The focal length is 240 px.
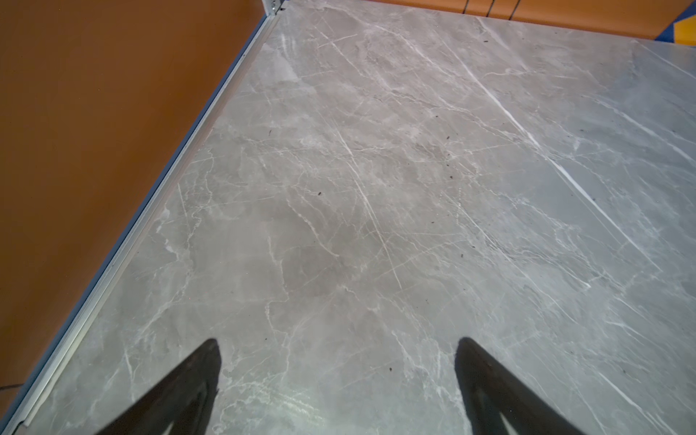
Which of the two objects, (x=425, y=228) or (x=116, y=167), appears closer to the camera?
(x=425, y=228)

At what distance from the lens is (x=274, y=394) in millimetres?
202

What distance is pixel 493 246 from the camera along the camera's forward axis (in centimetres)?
24.1

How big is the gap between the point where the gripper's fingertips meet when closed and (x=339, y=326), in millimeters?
133

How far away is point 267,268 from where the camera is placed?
0.24 meters

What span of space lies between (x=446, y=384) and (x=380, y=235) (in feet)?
0.42

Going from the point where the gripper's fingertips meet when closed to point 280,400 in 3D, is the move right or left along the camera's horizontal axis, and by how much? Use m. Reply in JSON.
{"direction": "left", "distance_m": 0.050}

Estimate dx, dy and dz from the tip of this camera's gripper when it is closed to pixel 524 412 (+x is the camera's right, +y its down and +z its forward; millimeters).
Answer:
(47, -4, -32)

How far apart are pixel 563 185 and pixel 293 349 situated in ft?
1.04

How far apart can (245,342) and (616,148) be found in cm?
43.9

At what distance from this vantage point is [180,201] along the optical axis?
10.95 inches

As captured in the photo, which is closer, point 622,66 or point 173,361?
point 173,361

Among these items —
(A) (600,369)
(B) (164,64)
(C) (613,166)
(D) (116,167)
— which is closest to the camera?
(A) (600,369)

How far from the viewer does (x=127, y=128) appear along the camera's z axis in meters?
0.30

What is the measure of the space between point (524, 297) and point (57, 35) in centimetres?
48.5

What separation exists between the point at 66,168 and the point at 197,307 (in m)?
0.20

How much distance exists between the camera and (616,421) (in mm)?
185

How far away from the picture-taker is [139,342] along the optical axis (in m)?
0.22

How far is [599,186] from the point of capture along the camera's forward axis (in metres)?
0.26

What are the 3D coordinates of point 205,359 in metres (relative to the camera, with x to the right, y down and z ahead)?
(-0.047, 0.047, 0.084)

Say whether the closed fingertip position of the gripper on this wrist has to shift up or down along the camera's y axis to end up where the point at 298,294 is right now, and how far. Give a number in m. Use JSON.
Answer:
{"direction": "down", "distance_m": 0.021}

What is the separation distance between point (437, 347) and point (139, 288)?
0.29 m

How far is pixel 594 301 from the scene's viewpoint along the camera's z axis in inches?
8.54

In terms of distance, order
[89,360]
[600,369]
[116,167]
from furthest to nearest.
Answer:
[116,167], [89,360], [600,369]

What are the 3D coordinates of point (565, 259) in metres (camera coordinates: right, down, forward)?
(0.212, 0.041, 0.232)

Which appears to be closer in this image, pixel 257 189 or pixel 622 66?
pixel 257 189

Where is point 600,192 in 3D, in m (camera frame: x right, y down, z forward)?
(0.272, -0.021, 0.257)
